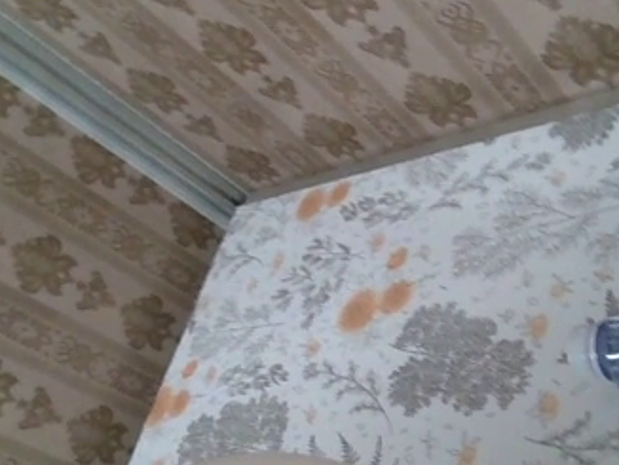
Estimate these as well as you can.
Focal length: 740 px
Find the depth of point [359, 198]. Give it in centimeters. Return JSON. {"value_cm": 71.0}
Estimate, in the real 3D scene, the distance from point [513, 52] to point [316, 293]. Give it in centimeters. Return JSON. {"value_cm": 26.2}
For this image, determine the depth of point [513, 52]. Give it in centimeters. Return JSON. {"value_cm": 58.3}
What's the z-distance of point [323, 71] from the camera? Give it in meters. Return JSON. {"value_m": 0.685}
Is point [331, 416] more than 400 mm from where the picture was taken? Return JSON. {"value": true}
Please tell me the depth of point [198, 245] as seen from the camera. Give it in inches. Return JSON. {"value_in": 36.3}
